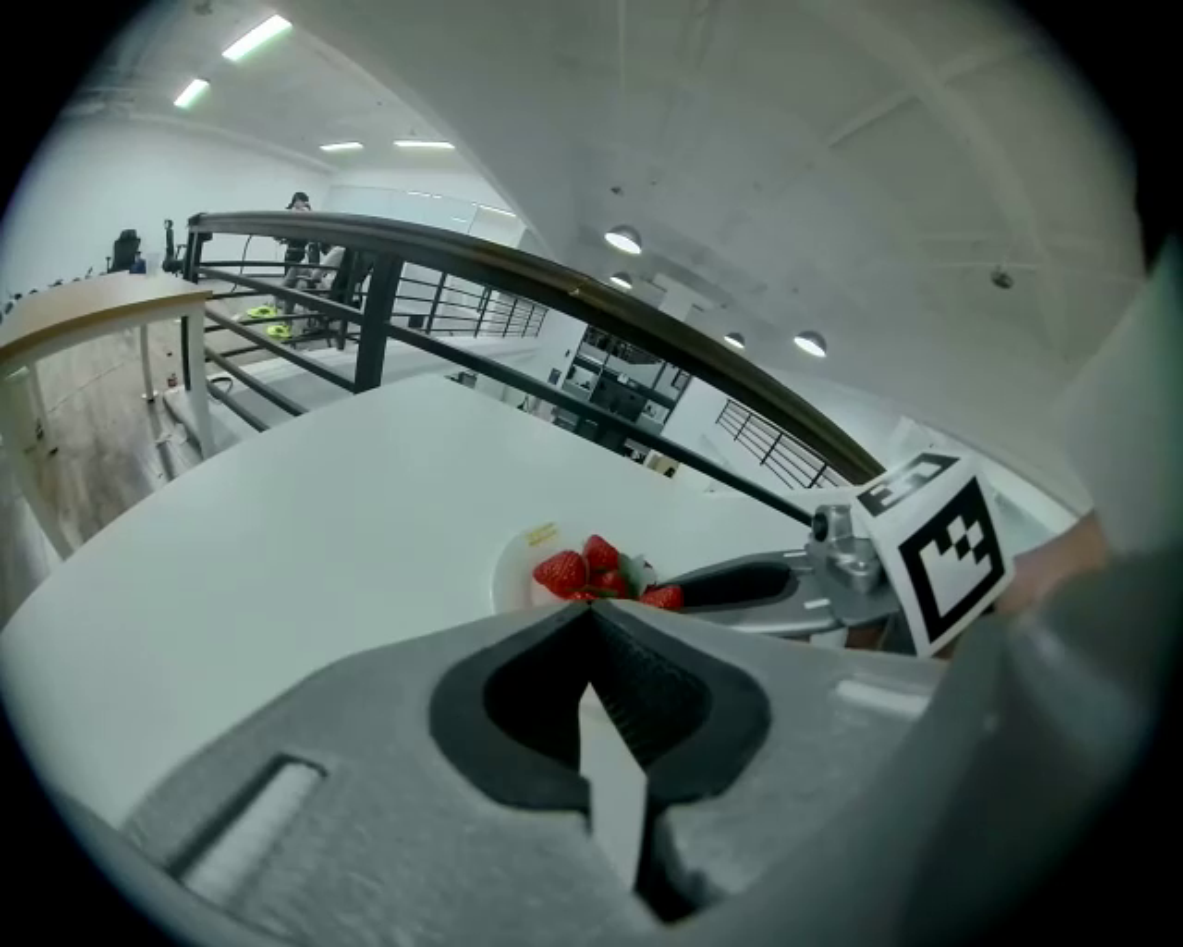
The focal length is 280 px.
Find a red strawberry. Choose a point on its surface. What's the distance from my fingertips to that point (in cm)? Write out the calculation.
Where the fingertips would meet: at (608, 594), depth ≈ 11.0 cm
Red strawberry: at (564, 574), depth ≈ 18.1 cm
Forward = object depth - fingertip depth = 18.1 - 11.0 = 7.1 cm
Right of the fingertips ≈ -2.5 cm
Down from the fingertips ≈ 1.9 cm
Total distance = sqrt(forward^2 + right^2 + down^2) = sqrt(7.1^2 + (-2.5)^2 + 1.9^2) = 7.8 cm
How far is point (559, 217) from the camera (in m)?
3.947
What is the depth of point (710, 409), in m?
8.112
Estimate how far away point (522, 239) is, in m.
4.088
